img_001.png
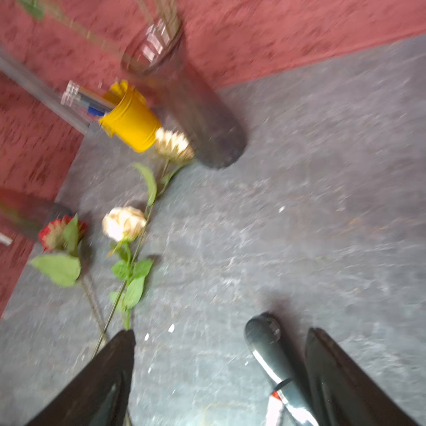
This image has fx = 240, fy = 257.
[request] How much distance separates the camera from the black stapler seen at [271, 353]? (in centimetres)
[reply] around 24.6 cm
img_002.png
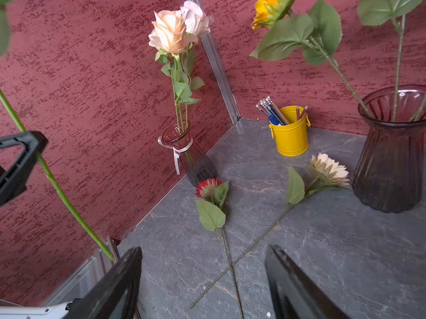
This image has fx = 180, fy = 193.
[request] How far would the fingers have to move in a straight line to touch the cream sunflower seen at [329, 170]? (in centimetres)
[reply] around 43.6 cm
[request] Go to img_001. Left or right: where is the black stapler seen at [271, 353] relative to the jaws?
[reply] right
